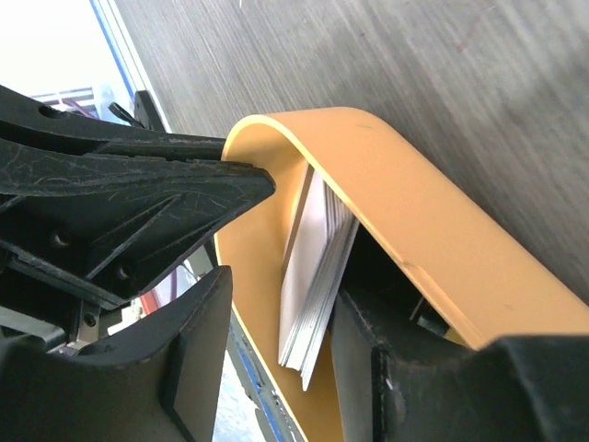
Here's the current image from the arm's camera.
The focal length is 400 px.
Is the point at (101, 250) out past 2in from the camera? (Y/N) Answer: Y
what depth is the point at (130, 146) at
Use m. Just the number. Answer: 0.142
